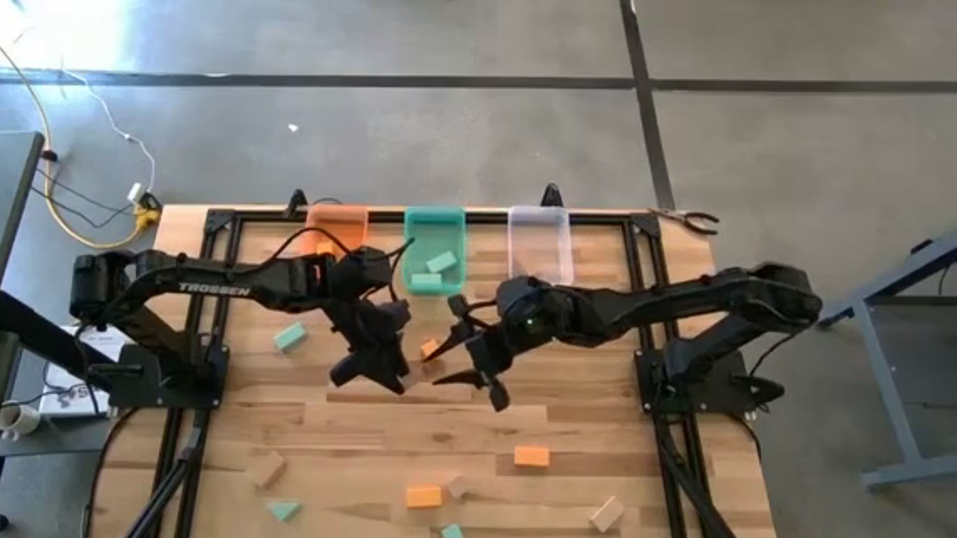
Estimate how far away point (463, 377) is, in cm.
79.1
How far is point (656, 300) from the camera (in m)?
0.70
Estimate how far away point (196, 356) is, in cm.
92.3
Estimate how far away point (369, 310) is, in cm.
82.2
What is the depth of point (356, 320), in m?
0.81
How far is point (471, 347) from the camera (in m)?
0.72
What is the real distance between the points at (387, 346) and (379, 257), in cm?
15.6
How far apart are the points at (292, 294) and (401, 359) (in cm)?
21.0
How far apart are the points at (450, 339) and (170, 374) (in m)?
0.49
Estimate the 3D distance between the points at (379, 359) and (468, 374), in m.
0.13
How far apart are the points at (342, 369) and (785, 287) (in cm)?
59.3
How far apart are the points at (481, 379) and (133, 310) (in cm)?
48.1
